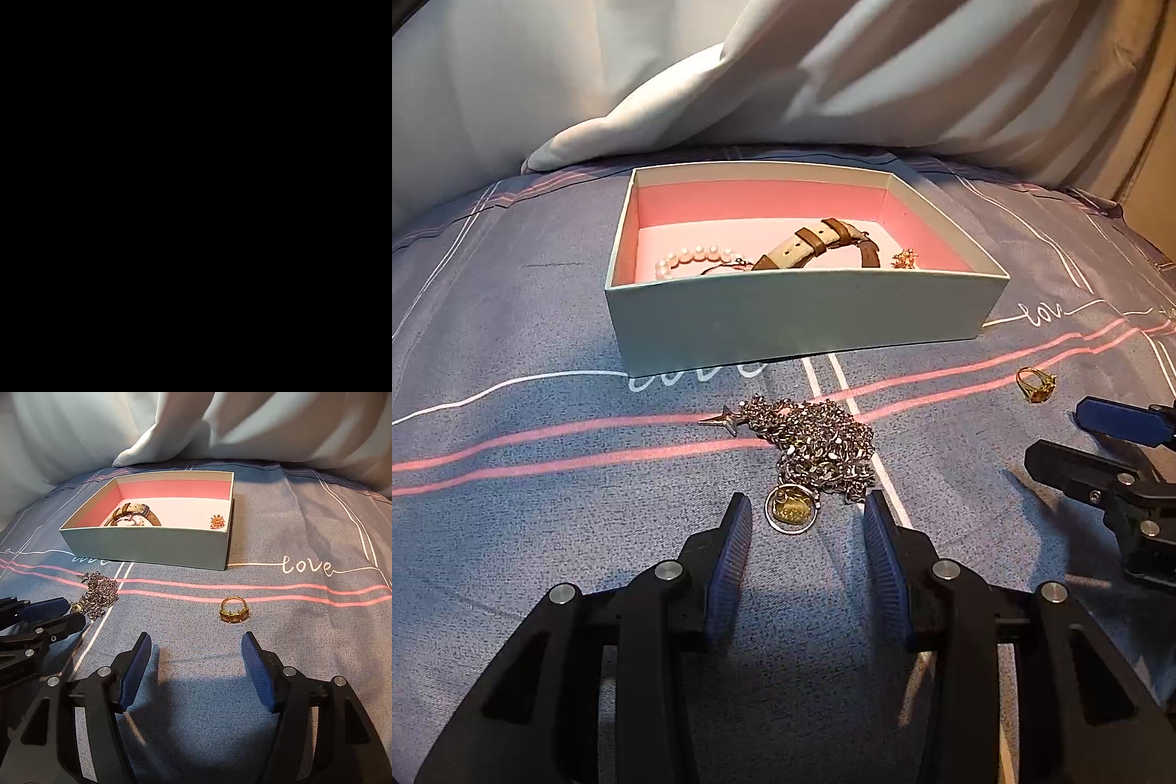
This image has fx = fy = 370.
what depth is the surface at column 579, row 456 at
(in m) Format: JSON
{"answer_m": 0.126}

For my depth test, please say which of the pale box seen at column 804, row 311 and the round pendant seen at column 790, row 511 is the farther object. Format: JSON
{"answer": "pale box"}

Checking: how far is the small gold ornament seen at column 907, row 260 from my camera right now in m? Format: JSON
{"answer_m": 0.241}

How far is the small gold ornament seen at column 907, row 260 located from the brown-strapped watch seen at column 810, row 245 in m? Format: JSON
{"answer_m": 0.126}

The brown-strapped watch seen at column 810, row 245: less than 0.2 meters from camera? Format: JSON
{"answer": true}

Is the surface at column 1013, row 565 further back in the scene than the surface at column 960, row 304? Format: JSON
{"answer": false}

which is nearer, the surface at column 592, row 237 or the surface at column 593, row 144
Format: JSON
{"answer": "surface at column 592, row 237"}

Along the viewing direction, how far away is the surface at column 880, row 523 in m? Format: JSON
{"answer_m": 0.098}

